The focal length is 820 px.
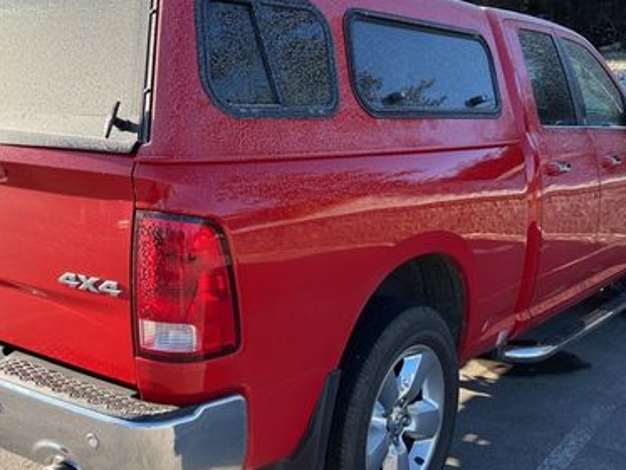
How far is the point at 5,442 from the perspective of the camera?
8.06 ft

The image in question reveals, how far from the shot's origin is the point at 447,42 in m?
3.60

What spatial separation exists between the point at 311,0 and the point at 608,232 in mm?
2918

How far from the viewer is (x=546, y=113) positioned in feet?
13.9

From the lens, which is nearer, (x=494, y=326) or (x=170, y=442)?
(x=170, y=442)

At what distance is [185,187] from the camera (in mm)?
2182

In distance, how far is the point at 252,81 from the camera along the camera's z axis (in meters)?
2.49

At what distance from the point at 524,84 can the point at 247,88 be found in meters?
2.03

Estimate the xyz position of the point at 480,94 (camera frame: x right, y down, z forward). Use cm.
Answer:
(75, -63, 373)

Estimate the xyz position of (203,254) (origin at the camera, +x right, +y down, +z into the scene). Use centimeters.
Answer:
(-29, 5, 221)

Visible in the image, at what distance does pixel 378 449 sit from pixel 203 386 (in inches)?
38.6

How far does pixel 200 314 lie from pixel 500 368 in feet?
10.9

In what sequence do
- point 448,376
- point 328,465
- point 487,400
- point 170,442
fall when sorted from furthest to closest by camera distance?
point 487,400, point 448,376, point 328,465, point 170,442

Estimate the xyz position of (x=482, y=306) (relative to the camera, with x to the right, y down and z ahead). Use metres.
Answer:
(0.74, 0.31, 3.67)

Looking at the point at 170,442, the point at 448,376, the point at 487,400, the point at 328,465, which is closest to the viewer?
the point at 170,442

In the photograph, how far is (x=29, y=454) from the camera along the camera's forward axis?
7.92 feet

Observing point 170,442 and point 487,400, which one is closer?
point 170,442

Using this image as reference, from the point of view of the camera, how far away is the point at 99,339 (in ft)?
7.74

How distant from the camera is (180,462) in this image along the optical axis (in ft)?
7.30

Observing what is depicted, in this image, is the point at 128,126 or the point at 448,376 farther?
the point at 448,376

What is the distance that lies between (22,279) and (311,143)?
992 millimetres

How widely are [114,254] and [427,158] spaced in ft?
4.48

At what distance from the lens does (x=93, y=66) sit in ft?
8.09
